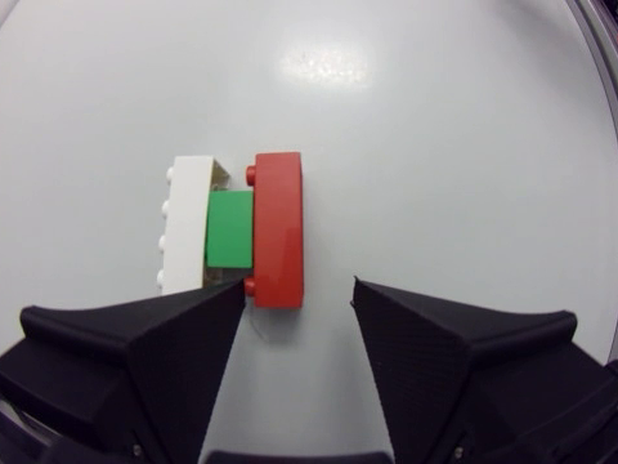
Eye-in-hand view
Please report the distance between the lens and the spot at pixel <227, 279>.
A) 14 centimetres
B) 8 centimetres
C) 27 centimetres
A

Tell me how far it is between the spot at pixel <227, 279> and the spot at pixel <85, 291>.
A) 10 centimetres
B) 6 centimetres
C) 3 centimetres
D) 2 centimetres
A

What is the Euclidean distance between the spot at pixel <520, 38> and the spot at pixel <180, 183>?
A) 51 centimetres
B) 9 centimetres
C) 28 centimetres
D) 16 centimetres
C

